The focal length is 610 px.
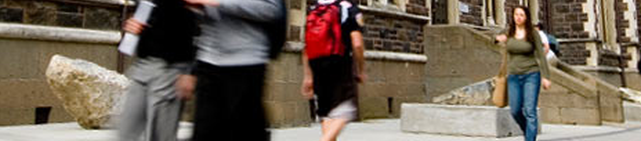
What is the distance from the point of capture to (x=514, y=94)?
20.0ft

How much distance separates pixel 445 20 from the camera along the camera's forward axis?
16077 millimetres

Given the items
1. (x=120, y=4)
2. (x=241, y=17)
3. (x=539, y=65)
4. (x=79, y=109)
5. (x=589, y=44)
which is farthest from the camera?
(x=589, y=44)

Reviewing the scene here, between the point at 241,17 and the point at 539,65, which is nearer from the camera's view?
the point at 241,17

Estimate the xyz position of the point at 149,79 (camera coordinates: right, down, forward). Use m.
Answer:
(-0.74, 0.04, 2.57)

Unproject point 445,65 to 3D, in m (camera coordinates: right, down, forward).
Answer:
(2.69, -0.11, 13.40)

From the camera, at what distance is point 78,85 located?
3.99 metres

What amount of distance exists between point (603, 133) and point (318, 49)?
6.62 metres

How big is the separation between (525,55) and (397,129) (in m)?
3.31

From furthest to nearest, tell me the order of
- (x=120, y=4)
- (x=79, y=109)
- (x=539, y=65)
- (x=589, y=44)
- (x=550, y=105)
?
(x=589, y=44) → (x=550, y=105) → (x=120, y=4) → (x=539, y=65) → (x=79, y=109)

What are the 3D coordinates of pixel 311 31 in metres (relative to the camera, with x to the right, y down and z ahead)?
(-0.07, -0.28, 4.23)

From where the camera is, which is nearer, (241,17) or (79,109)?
(241,17)

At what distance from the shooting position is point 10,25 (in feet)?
21.5

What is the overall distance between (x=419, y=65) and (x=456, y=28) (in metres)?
1.47

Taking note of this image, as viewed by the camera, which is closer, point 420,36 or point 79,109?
point 79,109

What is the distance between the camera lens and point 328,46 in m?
4.11

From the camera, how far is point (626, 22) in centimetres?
2367

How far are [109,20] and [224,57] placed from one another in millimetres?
6128

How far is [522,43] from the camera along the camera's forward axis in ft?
19.7

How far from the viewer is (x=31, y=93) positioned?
6737 mm

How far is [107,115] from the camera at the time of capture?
12.9ft

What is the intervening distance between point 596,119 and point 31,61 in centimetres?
924

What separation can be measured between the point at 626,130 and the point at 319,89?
25.4 ft
